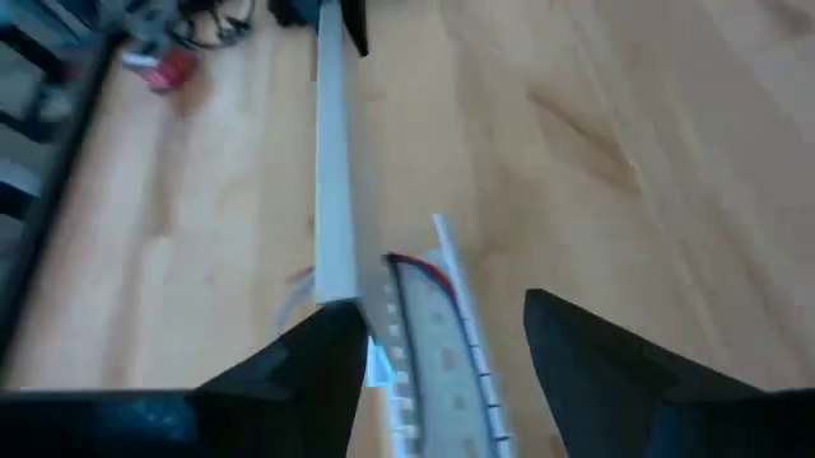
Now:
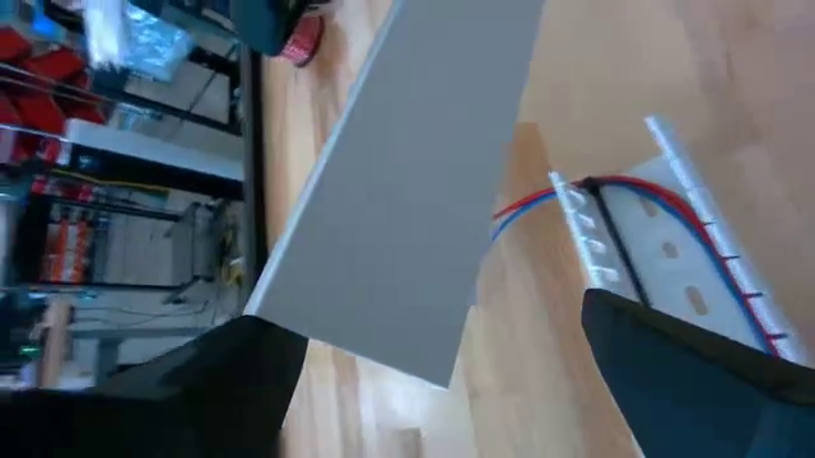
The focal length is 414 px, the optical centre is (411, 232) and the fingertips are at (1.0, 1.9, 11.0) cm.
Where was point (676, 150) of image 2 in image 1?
[452, 246]
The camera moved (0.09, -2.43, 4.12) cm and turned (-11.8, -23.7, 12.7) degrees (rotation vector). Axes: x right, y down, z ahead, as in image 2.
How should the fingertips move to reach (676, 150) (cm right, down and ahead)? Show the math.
Match in image 1: (452, 246)
Lens distortion: small, but there's too little parallax to triangulate reliably
Depth ≈ 21.2 cm
Right of the camera ≈ 13.8 cm
Down from the camera ≈ -4.2 cm
Offset = (right, down, depth) - fingertips = (13.8, -4.2, 21.2) - (1.0, 1.9, 11.0) = (12.8, -6.1, 10.2) cm
Between the fingers? no
